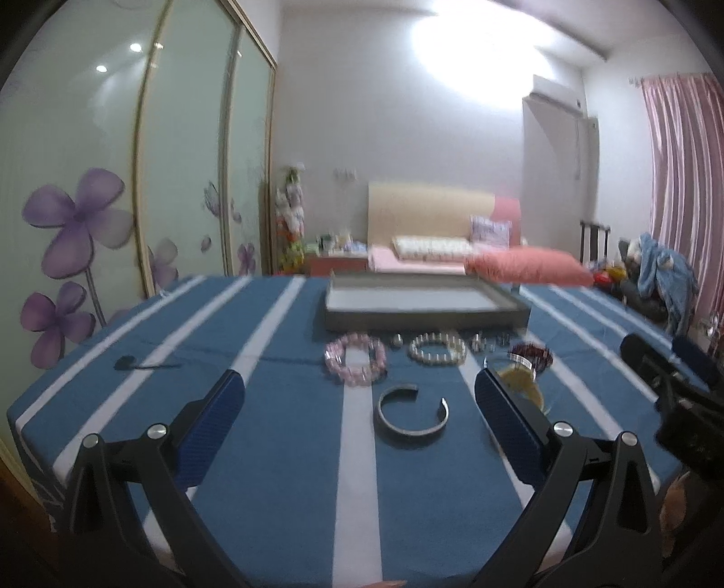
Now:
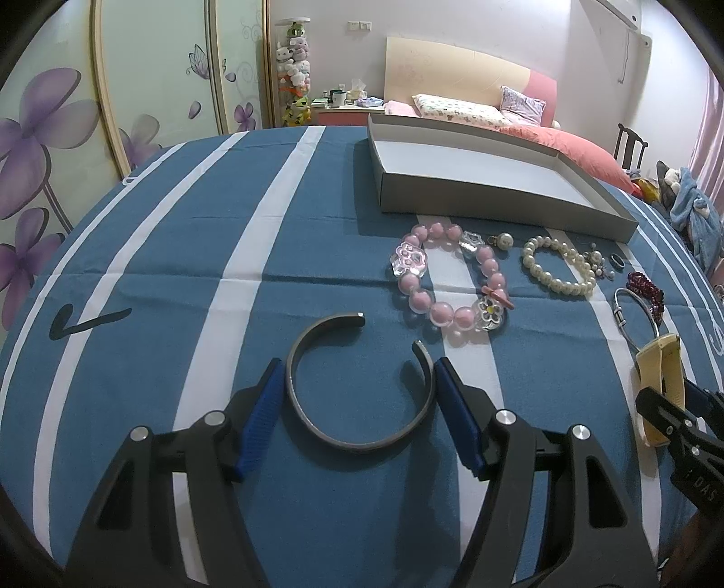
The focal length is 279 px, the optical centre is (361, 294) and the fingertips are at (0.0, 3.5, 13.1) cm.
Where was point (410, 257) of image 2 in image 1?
[333, 351]
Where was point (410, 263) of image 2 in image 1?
[333, 354]
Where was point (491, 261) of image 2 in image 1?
[381, 352]
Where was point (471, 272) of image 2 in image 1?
[370, 357]
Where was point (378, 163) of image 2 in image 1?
[325, 305]
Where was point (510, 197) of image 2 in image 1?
[409, 317]
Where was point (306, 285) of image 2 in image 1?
[282, 362]
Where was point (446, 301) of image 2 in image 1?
[351, 370]
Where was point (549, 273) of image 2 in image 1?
[427, 355]
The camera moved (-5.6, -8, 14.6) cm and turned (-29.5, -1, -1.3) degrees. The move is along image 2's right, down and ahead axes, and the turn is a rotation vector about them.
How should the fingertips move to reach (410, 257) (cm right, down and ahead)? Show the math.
Same point in image 1: (333, 351)
Lens distortion: small
Corrected for the turn = (333, 351) rotated by (29.5, 1, 1.3) degrees = (338, 203)
Disparity in x = 338 - 410 = -72 px
Pixels from centre = 338 - 361 = -23 px
Depth = (focal length * move right - pixels from centre * move ahead) / disparity = (279 * (-5.6) - (-23) * 14.6) / (-72) = (-1562.4 - (-335.8)) / (-72) = -1226.6 / (-72) = 17.0 cm
Right of the camera = (x - centre x) * depth / focal length = (410 - 361) * 17.0 / 279 = 3.0 cm
Down from the camera = (y - centre y) * depth / focal length = (257 - 294) * 17.0 / 279 = -2.3 cm
Offset = (right, down, depth) - fingertips = (3.0, -2.3, 17.0) - (0.0, 3.5, 13.1) = (3.0, -5.8, 3.9) cm
Would closing now pinch that exact spot? no
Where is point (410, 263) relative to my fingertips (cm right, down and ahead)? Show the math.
Same point in image 1: (333, 354)
Lens distortion: small
Corrected for the turn = (333, 354) rotated by (29.5, 1, 1.3) degrees = (338, 206)
Disparity in x = 338 - 410 = -72 px
Pixels from centre = 338 - 361 = -23 px
Depth = (focal length * move right - pixels from centre * move ahead) / disparity = (279 * (-5.6) - (-23) * 14.6) / (-72) = (-1562.4 - (-335.8)) / (-72) = -1226.6 / (-72) = 17.0 cm
Right of the camera = (x - centre x) * depth / focal length = (410 - 361) * 17.0 / 279 = 3.0 cm
Down from the camera = (y - centre y) * depth / focal length = (263 - 294) * 17.0 / 279 = -1.9 cm
Offset = (right, down, depth) - fingertips = (3.0, -1.9, 17.0) - (0.0, 3.5, 13.1) = (3.0, -5.4, 3.9) cm
Would closing now pinch that exact spot? no
